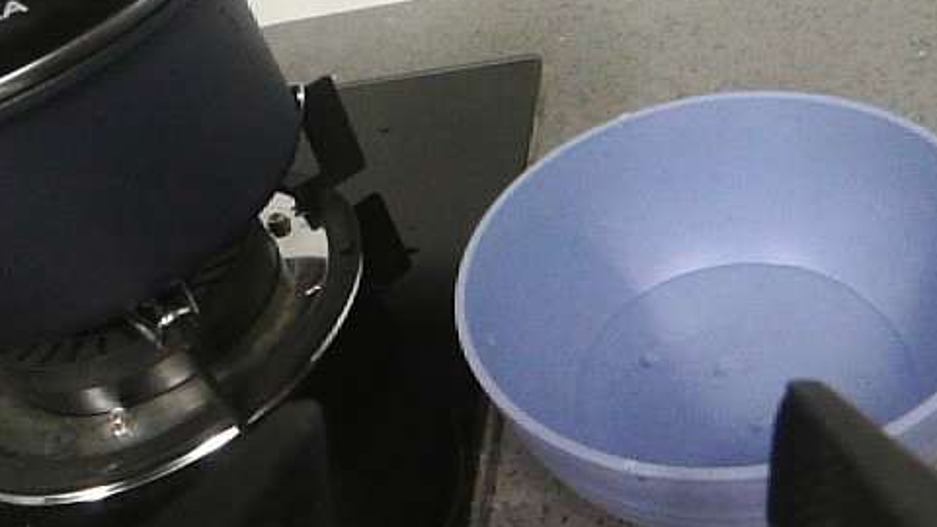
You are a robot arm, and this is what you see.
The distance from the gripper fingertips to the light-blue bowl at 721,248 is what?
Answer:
8.8 in.
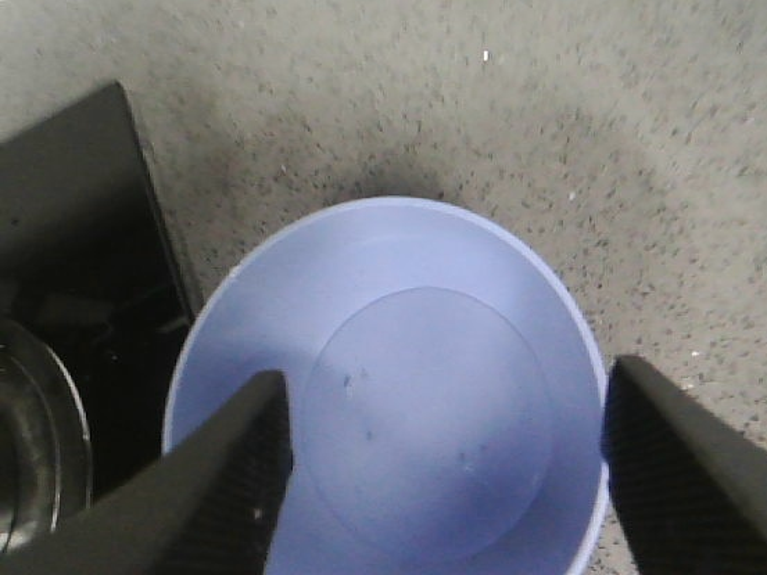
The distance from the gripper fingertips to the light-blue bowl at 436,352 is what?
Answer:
6.5 in.
